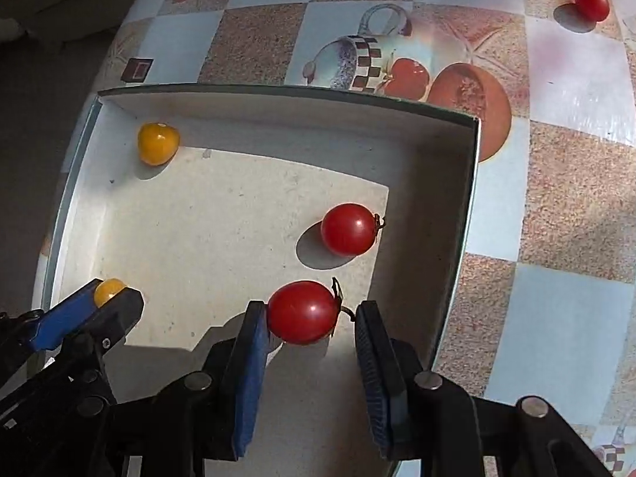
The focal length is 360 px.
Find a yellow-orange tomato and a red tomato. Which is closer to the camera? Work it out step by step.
Yellow-orange tomato: pixel (157, 139), depth ≈ 18.2 cm
Red tomato: pixel (350, 227), depth ≈ 14.0 cm
Comparison: 14.0 < 18.2
Closer: red tomato
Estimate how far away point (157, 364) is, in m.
0.18
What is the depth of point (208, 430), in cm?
6.7
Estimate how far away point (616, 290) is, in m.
0.12
